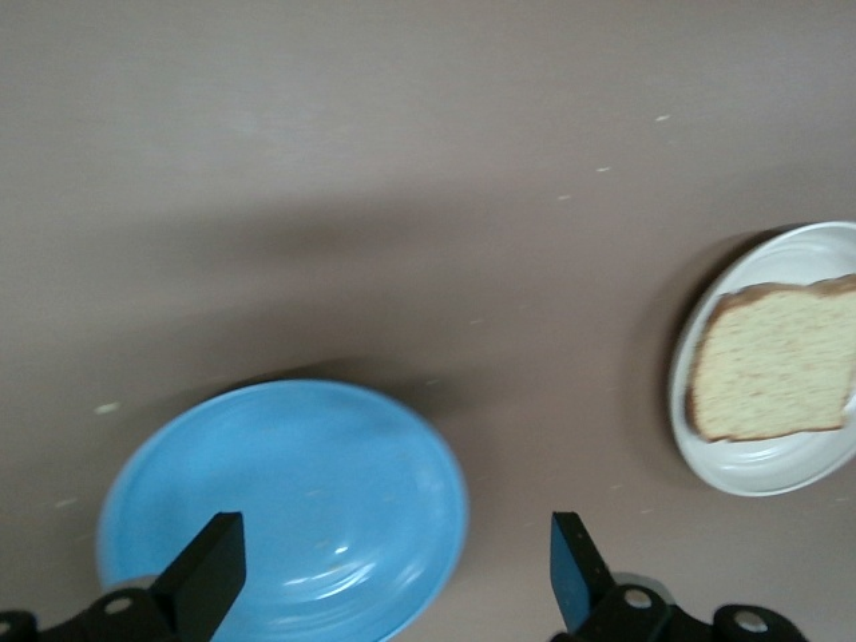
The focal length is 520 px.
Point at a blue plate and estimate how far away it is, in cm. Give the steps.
Location: (345, 487)
Endpoints: (103, 510), (466, 510)
Span in the image = 466 - 103 = 363 px
Physical span: about 20.3 cm
Depth = focal length * physical span / span in the image = 520 * 20.3 / 363 = 29.1 cm
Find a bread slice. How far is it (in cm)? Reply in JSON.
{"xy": [773, 367], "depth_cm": 35.6}
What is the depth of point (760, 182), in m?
0.339
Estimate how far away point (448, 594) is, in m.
0.371
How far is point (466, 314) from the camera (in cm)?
31.6
